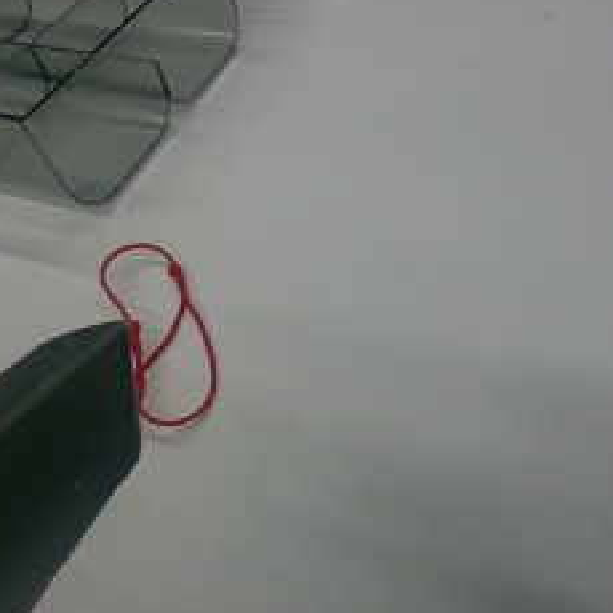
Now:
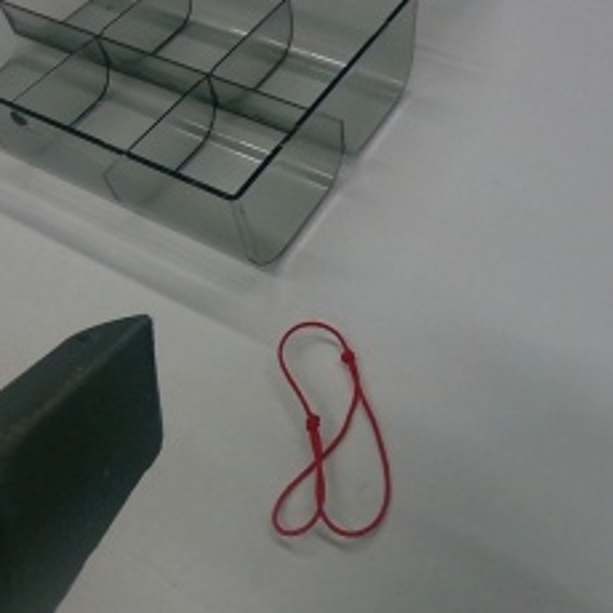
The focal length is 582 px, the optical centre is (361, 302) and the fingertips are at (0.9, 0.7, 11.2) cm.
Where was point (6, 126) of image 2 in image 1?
out of view
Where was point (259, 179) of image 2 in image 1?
[51, 101]
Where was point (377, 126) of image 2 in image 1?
[209, 77]
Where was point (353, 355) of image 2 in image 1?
[180, 269]
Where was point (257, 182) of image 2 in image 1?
[49, 103]
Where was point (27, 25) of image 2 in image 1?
out of view
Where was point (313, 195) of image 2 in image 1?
[143, 141]
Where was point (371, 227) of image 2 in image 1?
[203, 161]
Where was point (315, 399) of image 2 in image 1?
[140, 313]
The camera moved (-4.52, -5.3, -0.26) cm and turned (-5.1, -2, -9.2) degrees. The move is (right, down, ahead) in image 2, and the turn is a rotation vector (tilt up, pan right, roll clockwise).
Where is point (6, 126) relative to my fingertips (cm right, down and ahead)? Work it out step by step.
In image 1: out of view, so can't triangulate
Depth: about 21.0 cm
Right of the camera = (x - centre x) * depth / focal length = (6 - 361) * 21.0 / 582 = -12.8 cm
Down from the camera = (y - centre y) * depth / focal length = (126 - 302) * 21.0 / 582 = -6.4 cm
Offset = (right, down, depth) - fingertips = (-12.8, -6.4, 21.0) - (0.9, 0.7, 11.2) = (-13.7, -7.1, 9.8) cm
Would closing now pinch that exact spot? no
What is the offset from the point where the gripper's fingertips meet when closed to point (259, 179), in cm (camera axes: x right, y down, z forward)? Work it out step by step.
In image 1: (51, 101)
Lens distortion: small
Without the rotation = (51, 101) rotated by (5.1, 2, 9.2) degrees = (106, -2)
Parallax in y = -2 - 179 = -181 px
Pixels from centre = -2 - 302 = -304 px
Depth = (focal length * move down - pixels from centre * move ahead) / parallax = (582 * (-5.3) - (-304) * (-0.26)) / (-181) = (-3084.6 - 79.04) / (-181) = -3163.64 / (-181) = 17.5 cm
Right of the camera = (x - centre x) * depth / focal length = (259 - 361) * 17.5 / 582 = -3.1 cm
Down from the camera = (y - centre y) * depth / focal length = (179 - 302) * 17.5 / 582 = -3.7 cm
Offset = (right, down, depth) - fingertips = (-3.1, -3.7, 17.5) - (0.9, 0.7, 11.2) = (-4.0, -4.4, 6.3) cm
Would closing now pinch that exact spot? no
